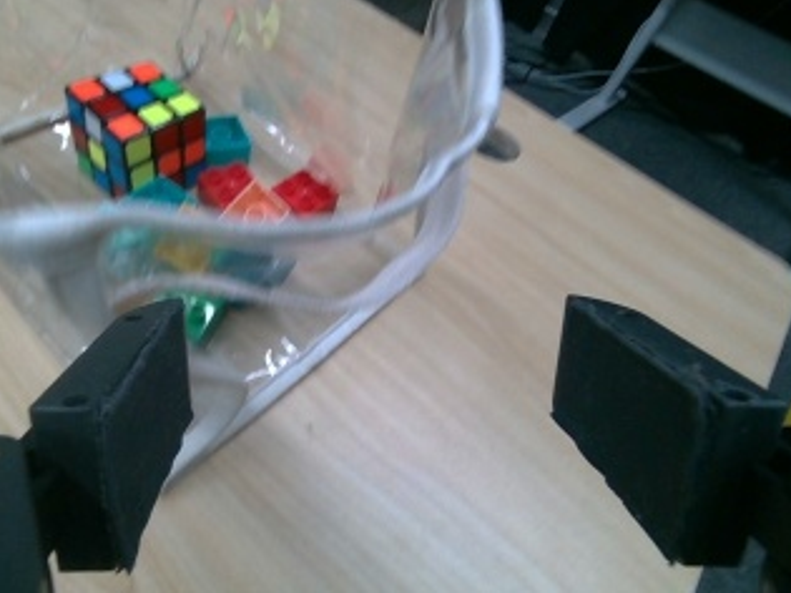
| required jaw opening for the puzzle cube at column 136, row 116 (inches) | 3.0 |
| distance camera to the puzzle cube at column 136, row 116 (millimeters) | 294 |
